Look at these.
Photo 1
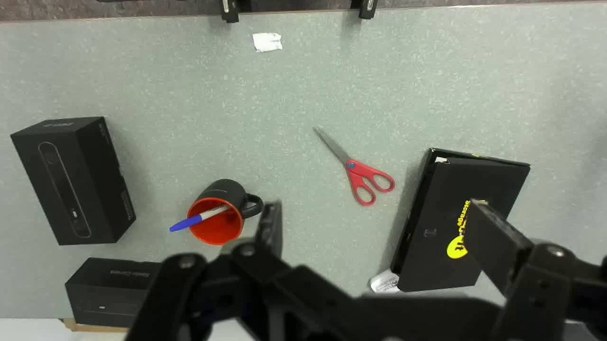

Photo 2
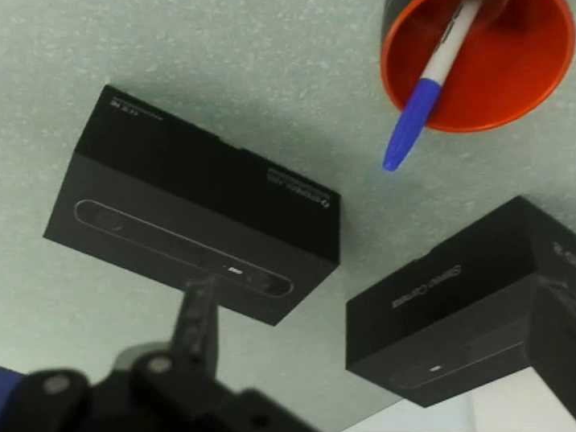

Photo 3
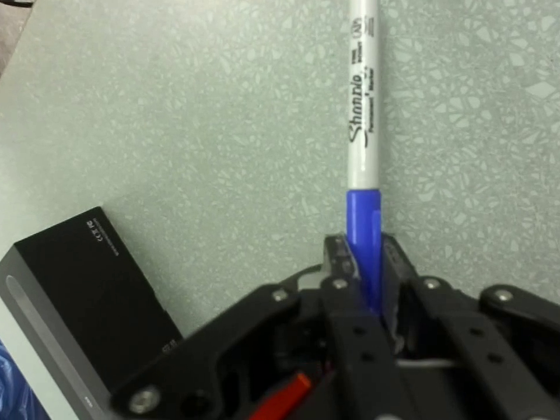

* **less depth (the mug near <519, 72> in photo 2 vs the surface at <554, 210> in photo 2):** The mug near <519, 72> in photo 2
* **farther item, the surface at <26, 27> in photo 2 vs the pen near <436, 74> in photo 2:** The surface at <26, 27> in photo 2
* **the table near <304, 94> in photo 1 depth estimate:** 21.5 inches
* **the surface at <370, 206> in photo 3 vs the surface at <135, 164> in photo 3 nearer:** The surface at <370, 206> in photo 3
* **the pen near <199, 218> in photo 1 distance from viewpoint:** 21.6 inches
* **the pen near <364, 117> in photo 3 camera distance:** 6.6 inches
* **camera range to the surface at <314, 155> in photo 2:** 18.2 inches
